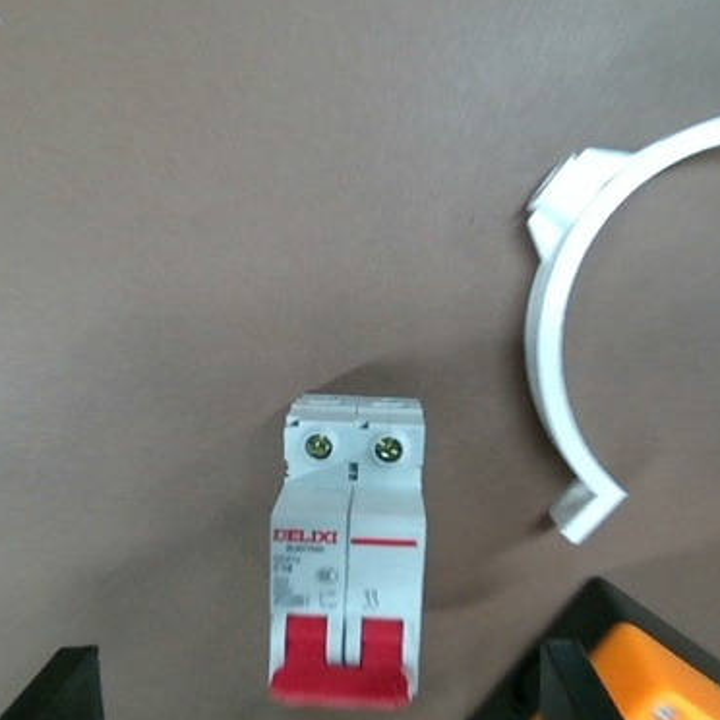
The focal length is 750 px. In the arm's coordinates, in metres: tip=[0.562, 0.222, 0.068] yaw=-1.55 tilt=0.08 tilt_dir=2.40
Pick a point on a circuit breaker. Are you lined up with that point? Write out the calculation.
Circuit breaker: at (349, 544)
Spot straight below the gripper: (325, 636)
Gap right in the picture: about 0.006 m
Gap up in the picture: about 0.021 m
Picture right, in the arm's axes = (cos(yaw), sin(yaw)) = (cos(-1.55), sin(-1.55)) = (0.021, -1.000)
Picture up, in the arm's axes = (-sin(yaw), cos(yaw)) = (1.000, 0.021)
Move = gap right * picture right + gap up * picture up = 0.006 * (0.021, -1.000) + 0.021 * (1.000, 0.021) = (0.021, -0.006) m
New position = tip + move = (0.562, 0.222) + (0.021, -0.006) = (0.583, 0.216) m
Distance to move = sqrt(0.021^2 + (-0.006)^2) = 0.022 m
Lined up (within 0.02 m)? 0.022 >= 0.02, so no
